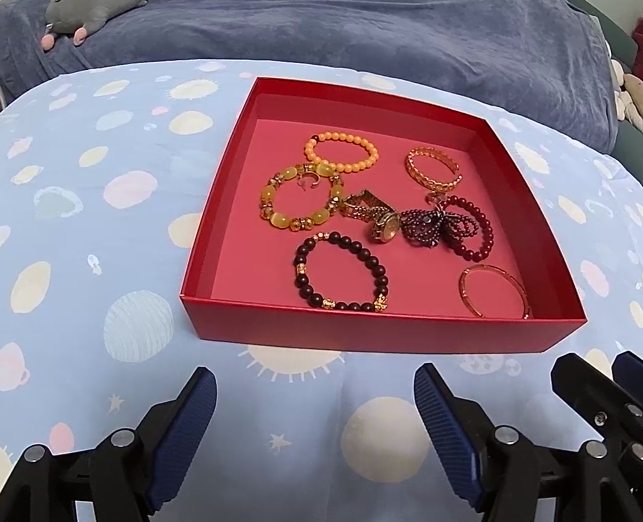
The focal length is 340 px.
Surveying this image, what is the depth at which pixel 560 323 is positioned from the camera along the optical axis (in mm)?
167

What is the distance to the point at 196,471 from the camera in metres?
0.14

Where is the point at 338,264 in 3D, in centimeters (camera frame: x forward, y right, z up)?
(22.4, 1.1, -0.2)

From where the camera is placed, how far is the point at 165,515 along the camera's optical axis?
0.12 meters

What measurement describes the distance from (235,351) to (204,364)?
2.0 centimetres

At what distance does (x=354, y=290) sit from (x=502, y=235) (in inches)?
6.06

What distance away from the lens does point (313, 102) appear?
1.003 feet

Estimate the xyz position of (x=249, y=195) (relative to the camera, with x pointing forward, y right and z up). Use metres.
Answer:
(0.250, -0.055, 0.050)

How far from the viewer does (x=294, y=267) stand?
0.22 metres

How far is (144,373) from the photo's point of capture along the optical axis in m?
0.16

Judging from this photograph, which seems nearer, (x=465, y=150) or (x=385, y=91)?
(x=465, y=150)

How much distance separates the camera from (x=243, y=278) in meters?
0.21

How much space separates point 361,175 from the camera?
28.5 cm

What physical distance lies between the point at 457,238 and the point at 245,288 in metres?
0.16

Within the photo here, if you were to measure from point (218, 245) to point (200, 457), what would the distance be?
0.422 ft

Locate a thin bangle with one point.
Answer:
(493, 289)

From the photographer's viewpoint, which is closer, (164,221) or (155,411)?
(155,411)

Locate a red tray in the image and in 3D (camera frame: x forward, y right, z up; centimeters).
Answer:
(383, 328), at (16.4, 3.1, -3.4)

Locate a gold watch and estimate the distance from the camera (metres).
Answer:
[381,224], 0.227 metres

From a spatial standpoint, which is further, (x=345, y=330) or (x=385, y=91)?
(x=385, y=91)
